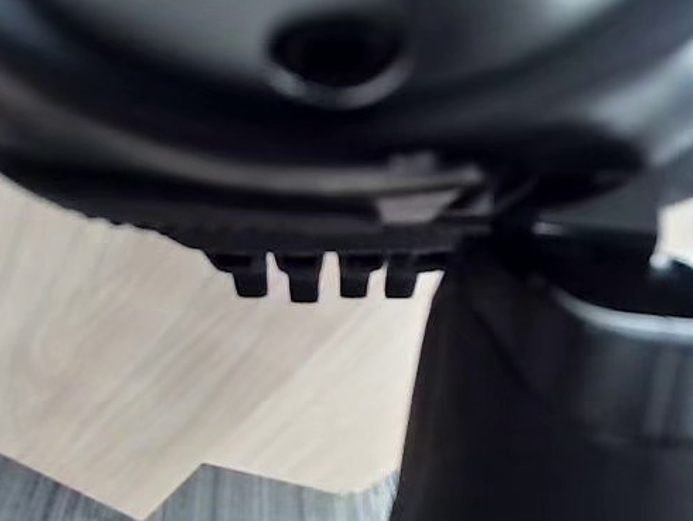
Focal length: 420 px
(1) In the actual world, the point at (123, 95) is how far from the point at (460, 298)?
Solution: 4.8 centimetres.
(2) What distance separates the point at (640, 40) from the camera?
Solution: 4.4 centimetres.
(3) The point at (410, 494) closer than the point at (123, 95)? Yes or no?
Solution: No.
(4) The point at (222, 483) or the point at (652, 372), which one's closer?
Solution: The point at (652, 372).
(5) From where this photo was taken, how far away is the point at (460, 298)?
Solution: 6.1 centimetres.
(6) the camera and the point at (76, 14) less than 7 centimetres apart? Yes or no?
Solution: Yes.
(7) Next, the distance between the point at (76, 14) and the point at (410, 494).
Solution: 8.0 centimetres.
